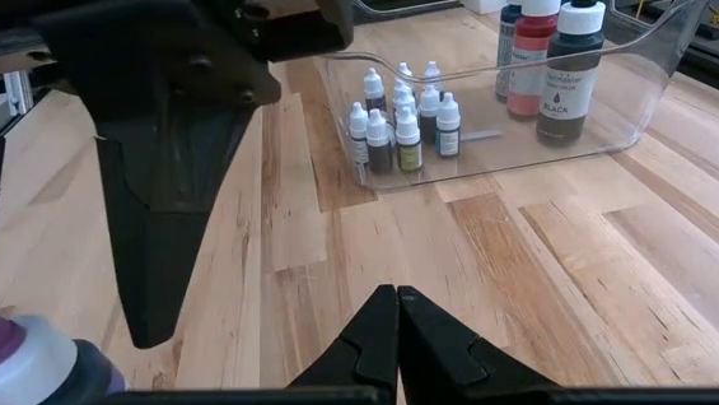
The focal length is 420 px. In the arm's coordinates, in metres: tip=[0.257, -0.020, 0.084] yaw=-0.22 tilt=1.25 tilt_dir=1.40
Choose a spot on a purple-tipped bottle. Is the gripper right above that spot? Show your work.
Purple-tipped bottle: at (27, 375)
Where the gripper would land: below the picture
Offset right in the picture: about -0.109 m
Offset up in the picture: about -0.007 m (measured in the arm's xy plane; from this camera angle, the point appears above the landing spot)
Picture right, in the arm's axes = (cos(yaw), sin(yaw)) = (cos(-0.22), sin(-0.22)) = (0.976, -0.218)
Picture up, in the arm's axes = (-sin(yaw), cos(yaw)) = (0.218, 0.976)
Move = offset right * picture right + offset up * picture up = -0.109 * (0.976, -0.218) + (-0.007) * (0.218, 0.976) = (-0.108, 0.017) m
Target = tip + move = (0.257, -0.020) + (-0.108, 0.017) = (0.149, -0.003) m
Length of the move = sqrt((-0.108)^2 + 0.017^2) = 0.109 m
Lined up (within 0.02 m)? 0.109 >= 0.02, so no
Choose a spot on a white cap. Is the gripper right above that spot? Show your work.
White cap: at (578, 19)
Where the gripper would land: below the picture
Offset right in the picture: about 0.136 m
Offset up in the picture: about 0.225 m
Picture right, in the arm's axes = (cos(yaw), sin(yaw)) = (cos(-0.22), sin(-0.22)) = (0.976, -0.218)
Picture up, in the arm's axes = (-sin(yaw), cos(yaw)) = (0.218, 0.976)
Move = offset right * picture right + offset up * picture up = 0.136 * (0.976, -0.218) + 0.225 * (0.218, 0.976) = (0.182, 0.190) m
Target = tip + move = (0.257, -0.020) + (0.182, 0.190) = (0.439, 0.170) m
Length of the move = sqrt(0.182^2 + 0.190^2) = 0.263 m
Lined up (within 0.02 m)? 0.263 >= 0.02, so no
